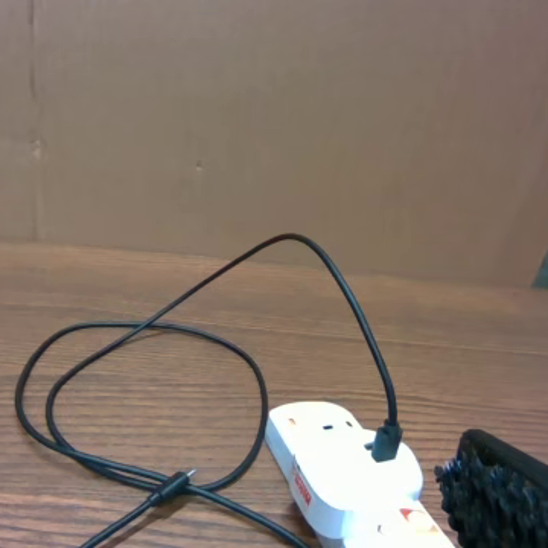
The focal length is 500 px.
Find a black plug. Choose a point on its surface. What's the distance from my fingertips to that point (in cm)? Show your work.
Where the fingertips would meet: pixel (215, 453), depth ≈ 9.5 cm
Black plug: pixel (388, 433), depth ≈ 26.6 cm
Ahead = object depth − fingertip depth = 26.6 − 9.5 = 17.1 cm
Right of the fingertips ≈ 9.3 cm
Down from the fingertips ≈ 5.3 cm
Distance = √(ahead² + right² + down²) = √(17.1² + 9.3² + 5.3²) = 20.2 cm
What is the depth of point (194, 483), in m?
0.31
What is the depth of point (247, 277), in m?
0.59
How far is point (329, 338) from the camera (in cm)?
48.3
